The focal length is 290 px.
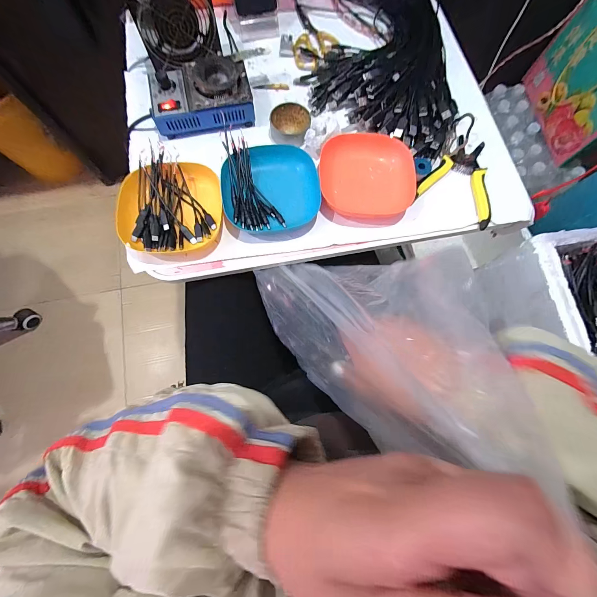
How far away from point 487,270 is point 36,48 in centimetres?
106.1

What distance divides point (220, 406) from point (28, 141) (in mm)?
1210

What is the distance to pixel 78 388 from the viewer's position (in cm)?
99.4

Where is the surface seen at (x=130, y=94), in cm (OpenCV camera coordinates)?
(-27.8, -33.6, 48.0)

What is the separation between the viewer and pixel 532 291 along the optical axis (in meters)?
0.469

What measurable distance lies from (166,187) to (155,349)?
2.078 feet

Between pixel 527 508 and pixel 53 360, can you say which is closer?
pixel 527 508

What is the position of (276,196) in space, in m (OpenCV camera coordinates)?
(-0.032, -0.151, 0.429)

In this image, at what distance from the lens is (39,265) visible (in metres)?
0.940

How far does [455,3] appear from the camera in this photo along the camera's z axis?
2.216ft

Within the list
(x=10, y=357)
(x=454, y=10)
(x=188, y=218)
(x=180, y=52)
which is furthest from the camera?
(x=10, y=357)

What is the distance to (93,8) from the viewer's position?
550 millimetres

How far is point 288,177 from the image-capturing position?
0.430 metres

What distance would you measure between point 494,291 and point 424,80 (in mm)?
385

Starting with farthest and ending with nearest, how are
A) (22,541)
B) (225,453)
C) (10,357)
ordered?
(10,357) > (22,541) > (225,453)

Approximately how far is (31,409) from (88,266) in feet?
1.581

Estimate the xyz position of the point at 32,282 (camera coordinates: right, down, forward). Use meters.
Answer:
(-0.855, -0.051, 0.936)

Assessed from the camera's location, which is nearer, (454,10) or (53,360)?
(454,10)

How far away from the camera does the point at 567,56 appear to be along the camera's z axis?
2.419 ft

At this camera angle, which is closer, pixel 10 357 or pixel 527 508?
pixel 527 508

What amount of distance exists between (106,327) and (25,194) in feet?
1.817

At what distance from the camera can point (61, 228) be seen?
3.183ft

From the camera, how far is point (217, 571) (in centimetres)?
14.4
